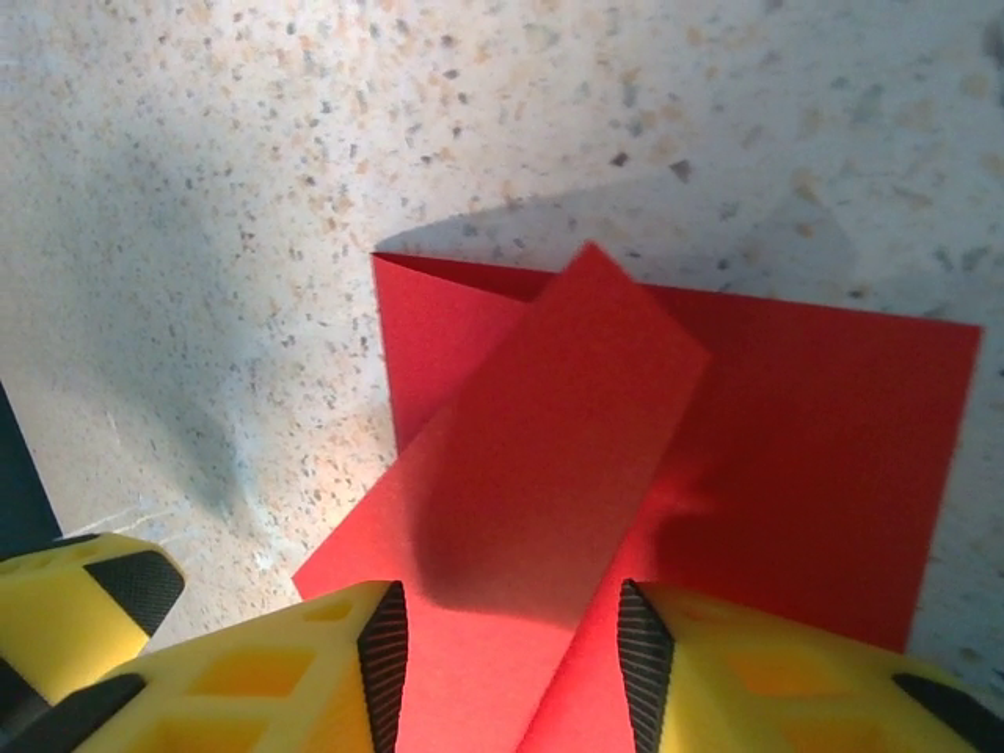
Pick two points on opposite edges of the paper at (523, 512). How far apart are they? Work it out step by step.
Actual size ≈ 3.6 cm
Edge pixels: (403, 451), (610, 557)
Apparent size = √((610 − 403)² + (557 − 451)²) = 233 px
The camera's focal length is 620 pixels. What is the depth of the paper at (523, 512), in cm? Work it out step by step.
Distance = focal length × actual size ÷ apparent size = 620 × 3.6 ÷ 233 = 9.6 cm
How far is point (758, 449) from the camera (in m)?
0.074
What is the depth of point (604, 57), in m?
0.074
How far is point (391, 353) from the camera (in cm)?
12.3
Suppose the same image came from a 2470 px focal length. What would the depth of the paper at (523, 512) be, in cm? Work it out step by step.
Distance = focal length × actual size ÷ apparent size = 2470 × 3.6 ÷ 233 = 38.2 cm
